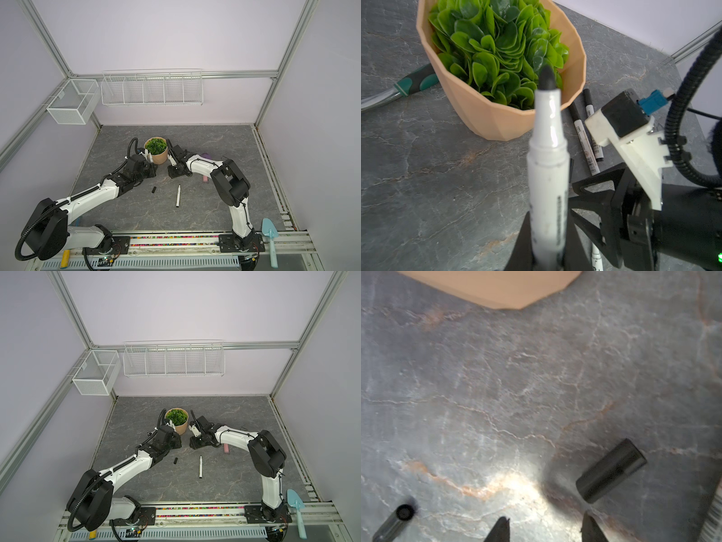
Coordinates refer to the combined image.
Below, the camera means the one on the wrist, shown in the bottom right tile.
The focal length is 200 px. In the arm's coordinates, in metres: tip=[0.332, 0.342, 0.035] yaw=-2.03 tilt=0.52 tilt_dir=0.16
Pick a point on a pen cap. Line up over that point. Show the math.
Pen cap: pixel (610, 470)
Going straight down, the gripper lands at: (554, 506)
Error right in the image: about 0.031 m
Error up in the image: about 0.025 m
Image right, in the arm's axes = (cos(yaw), sin(yaw)) = (cos(-2.03), sin(-2.03)) = (-0.443, -0.896)
Image up, in the arm's axes = (-sin(yaw), cos(yaw)) = (0.896, -0.443)
Move = error right * image right + error up * image up = 0.031 * (-0.443, -0.896) + 0.025 * (0.896, -0.443) = (0.009, -0.039) m
New position = tip + move = (0.332, 0.342) + (0.009, -0.039) = (0.341, 0.303) m
Distance to move = sqrt(0.009^2 + (-0.039)^2) = 0.040 m
Lined up before the move (within 0.02 m)? 0.040 >= 0.02, so no
